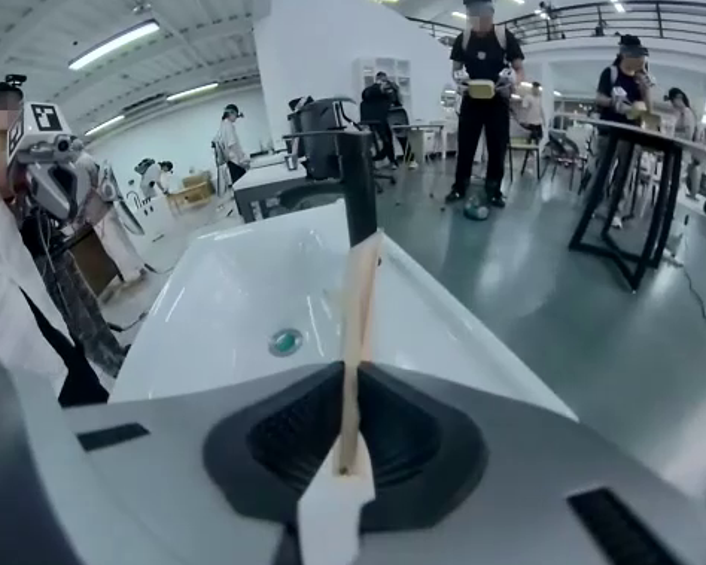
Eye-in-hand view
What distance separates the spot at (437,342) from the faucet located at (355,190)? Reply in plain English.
Around 18.5 cm, point to point.
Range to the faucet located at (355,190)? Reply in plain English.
It's 24.6 cm away.
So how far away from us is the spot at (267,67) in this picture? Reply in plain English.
It's roughly 198.7 cm from the lens.
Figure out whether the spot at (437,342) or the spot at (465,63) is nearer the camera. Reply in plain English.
The spot at (437,342) is closest.
